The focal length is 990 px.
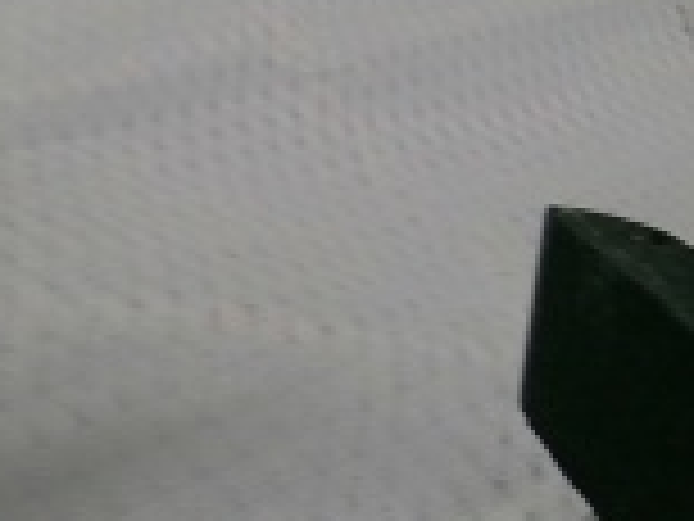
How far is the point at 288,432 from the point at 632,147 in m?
0.13

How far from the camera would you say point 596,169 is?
25.2 centimetres

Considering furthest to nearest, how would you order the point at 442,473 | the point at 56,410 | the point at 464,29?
1. the point at 464,29
2. the point at 442,473
3. the point at 56,410

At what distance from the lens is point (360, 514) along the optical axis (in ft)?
0.55

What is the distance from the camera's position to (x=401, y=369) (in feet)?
0.62

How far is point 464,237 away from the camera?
0.716ft

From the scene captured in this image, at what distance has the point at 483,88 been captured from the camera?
252 millimetres

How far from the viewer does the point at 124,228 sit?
0.595ft

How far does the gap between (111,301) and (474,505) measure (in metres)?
0.07

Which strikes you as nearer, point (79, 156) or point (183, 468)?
point (183, 468)

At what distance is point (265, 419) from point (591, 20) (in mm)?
171

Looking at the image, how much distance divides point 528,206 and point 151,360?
0.10 m

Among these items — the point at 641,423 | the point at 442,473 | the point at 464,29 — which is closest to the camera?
the point at 641,423

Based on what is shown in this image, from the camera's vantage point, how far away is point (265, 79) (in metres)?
0.22

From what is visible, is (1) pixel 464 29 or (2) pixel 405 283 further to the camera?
(1) pixel 464 29

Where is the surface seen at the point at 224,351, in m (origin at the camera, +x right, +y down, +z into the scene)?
(-0.022, 0.016, 0.175)

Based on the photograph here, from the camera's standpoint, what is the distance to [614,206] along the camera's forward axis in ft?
0.80

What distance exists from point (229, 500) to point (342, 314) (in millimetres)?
47

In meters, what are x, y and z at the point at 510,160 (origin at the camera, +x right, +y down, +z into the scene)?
(0.036, -0.023, 0.240)

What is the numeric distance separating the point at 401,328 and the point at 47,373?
0.230ft

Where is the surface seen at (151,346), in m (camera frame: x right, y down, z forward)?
(-0.034, 0.015, 0.169)

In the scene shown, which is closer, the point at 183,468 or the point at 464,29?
the point at 183,468

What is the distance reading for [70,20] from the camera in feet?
0.68
